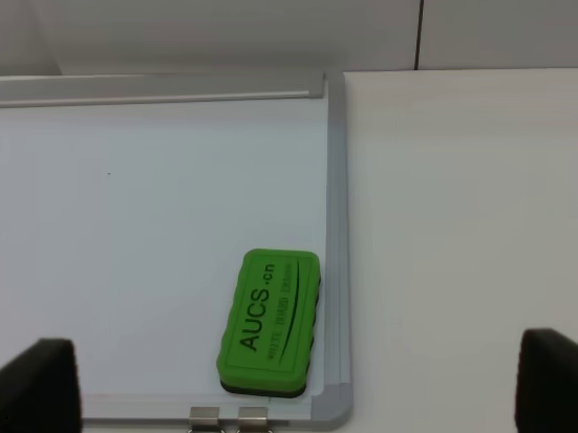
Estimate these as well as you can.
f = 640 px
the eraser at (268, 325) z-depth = 42.2 cm
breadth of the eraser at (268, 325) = 5.8 cm
